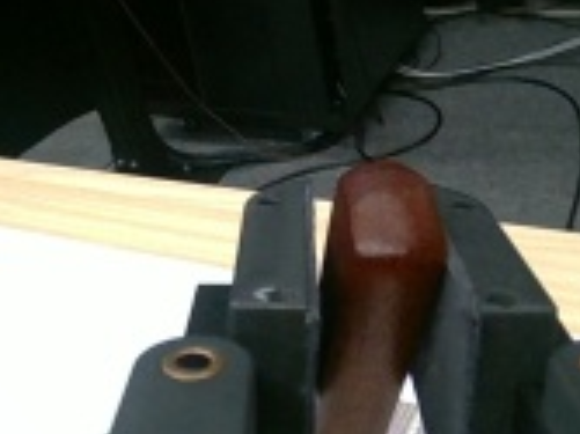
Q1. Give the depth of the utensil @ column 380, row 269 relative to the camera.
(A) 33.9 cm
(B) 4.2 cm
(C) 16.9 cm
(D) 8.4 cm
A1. (D)

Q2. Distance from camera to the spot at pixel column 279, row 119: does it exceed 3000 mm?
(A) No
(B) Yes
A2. (A)

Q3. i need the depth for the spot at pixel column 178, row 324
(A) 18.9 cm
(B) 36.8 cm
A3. (B)

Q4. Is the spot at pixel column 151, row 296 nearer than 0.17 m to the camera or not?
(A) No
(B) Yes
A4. (A)

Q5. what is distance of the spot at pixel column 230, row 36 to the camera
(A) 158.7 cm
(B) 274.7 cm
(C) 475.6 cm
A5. (A)

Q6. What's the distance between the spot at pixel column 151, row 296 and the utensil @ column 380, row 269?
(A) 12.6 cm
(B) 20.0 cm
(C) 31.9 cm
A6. (C)

